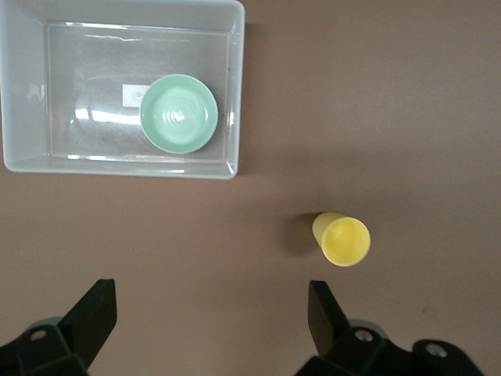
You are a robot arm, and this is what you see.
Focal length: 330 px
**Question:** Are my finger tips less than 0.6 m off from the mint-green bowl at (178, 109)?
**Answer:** yes

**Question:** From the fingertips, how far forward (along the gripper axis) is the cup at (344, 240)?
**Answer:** ~375 mm

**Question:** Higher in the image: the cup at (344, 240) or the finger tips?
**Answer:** the cup at (344, 240)

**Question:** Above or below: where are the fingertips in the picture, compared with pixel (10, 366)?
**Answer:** above

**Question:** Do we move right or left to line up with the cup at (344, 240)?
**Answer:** right

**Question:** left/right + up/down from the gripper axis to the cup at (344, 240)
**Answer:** 194 mm right, then 77 mm down

